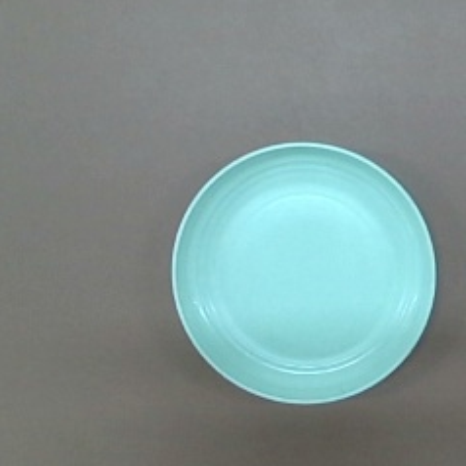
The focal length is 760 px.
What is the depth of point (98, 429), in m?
0.607
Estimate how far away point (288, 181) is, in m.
0.579
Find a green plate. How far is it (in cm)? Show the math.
Position in the image: (304, 261)
Opposite edges: (173, 273), (433, 273)
Apparent size = 433 - 173 = 260 px
Physical size: about 19.5 cm
Distance = focal length * physical size / apparent size = 760 * 19.5 / 260 = 57.0 cm
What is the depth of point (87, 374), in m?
0.602
